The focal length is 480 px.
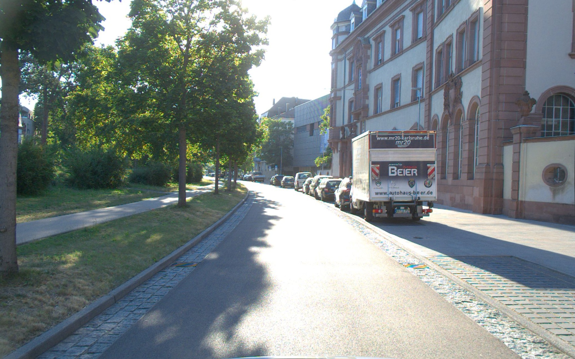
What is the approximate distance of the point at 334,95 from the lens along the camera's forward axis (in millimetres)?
54527

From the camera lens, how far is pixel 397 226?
50.8 ft

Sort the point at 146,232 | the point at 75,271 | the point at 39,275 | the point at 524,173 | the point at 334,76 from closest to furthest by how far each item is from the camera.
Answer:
the point at 39,275 < the point at 75,271 < the point at 146,232 < the point at 524,173 < the point at 334,76

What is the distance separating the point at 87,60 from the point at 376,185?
38.6 ft

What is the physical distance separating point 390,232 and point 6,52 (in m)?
10.9

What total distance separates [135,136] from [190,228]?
1208 inches

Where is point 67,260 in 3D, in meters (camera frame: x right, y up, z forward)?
(-3.54, -1.26, 7.62)

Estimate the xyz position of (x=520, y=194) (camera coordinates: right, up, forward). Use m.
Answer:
(8.96, -0.67, 18.94)

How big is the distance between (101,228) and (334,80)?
45.2 metres

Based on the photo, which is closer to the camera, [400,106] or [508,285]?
[508,285]

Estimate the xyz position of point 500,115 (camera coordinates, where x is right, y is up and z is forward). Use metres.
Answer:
(8.96, 2.51, 20.84)

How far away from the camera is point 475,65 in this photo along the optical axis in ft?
76.3

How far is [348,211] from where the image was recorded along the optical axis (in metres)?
22.2

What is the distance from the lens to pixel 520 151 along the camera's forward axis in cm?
1905

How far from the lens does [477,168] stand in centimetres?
2207

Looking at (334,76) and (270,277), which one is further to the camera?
(334,76)

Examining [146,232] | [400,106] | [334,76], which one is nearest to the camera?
[146,232]

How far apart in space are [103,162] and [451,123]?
64.3 feet

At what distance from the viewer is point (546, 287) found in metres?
7.04

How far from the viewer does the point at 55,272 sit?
6447 millimetres

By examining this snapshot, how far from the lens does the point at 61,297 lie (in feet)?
18.9

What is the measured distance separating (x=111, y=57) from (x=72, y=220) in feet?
20.3

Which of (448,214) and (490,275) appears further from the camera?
(448,214)
